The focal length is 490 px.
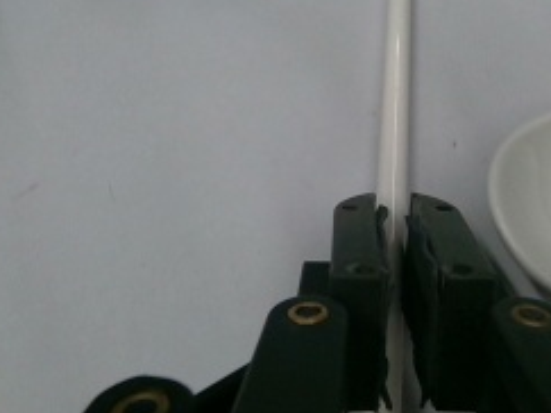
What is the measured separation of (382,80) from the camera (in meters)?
0.13

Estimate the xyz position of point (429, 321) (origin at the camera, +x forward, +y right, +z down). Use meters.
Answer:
(0.071, 0.023, 0.017)

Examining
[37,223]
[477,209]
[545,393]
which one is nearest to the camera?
[545,393]

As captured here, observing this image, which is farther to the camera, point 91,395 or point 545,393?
point 91,395

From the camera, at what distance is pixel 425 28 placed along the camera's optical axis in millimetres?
130

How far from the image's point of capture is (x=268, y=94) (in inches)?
5.21

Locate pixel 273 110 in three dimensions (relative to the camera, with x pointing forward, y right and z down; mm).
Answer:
(131, 0, -25)

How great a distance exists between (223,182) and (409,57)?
59 millimetres

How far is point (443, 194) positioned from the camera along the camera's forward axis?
0.11 m

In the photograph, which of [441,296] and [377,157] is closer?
[441,296]

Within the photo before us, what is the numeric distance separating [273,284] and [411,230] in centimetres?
4.0

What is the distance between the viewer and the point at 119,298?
0.400ft

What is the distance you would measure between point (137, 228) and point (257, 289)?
3.5cm

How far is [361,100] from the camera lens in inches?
4.97

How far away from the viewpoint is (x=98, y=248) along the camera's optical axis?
0.418ft

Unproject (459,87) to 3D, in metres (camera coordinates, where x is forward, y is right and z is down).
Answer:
(0.122, 0.048, -0.031)

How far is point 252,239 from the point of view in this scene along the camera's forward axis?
0.12m

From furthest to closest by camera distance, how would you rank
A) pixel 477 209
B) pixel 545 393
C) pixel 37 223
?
pixel 37 223 > pixel 477 209 > pixel 545 393

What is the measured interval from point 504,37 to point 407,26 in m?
0.03

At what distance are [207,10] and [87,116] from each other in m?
0.04

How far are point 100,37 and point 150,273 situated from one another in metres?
0.07

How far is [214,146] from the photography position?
0.13 meters

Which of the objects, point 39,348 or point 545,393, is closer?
point 545,393
